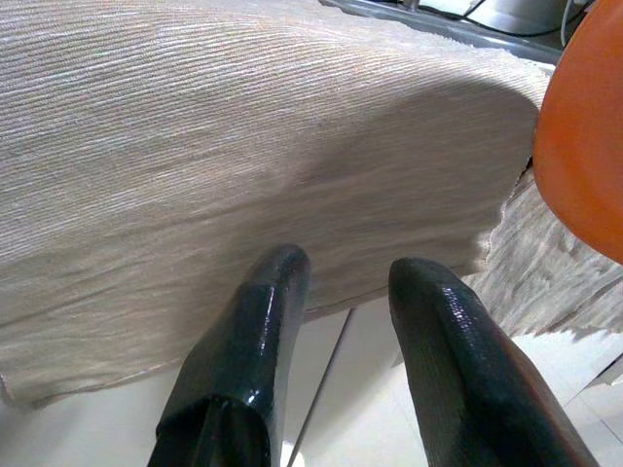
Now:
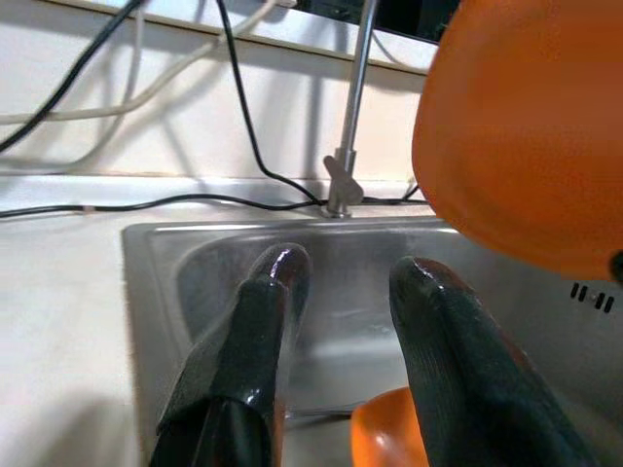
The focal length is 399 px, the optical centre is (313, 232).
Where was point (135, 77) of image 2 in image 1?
out of view
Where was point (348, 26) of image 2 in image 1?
out of view
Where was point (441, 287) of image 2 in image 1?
on the gripper
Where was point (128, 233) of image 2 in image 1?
out of view
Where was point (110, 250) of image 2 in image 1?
out of view
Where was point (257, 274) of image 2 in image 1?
on the gripper
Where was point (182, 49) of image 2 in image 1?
out of view
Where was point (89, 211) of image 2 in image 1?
out of view
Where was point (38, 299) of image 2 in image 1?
out of view
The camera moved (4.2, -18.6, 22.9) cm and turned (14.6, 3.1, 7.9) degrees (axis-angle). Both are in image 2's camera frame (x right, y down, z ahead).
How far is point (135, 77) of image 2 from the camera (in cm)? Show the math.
Match in image 1: out of view, so can't triangulate
Depth by eye ≈ 42.9 cm
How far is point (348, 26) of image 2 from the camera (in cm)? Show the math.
Match in image 1: out of view, so can't triangulate
Depth by eye ≈ 49.3 cm
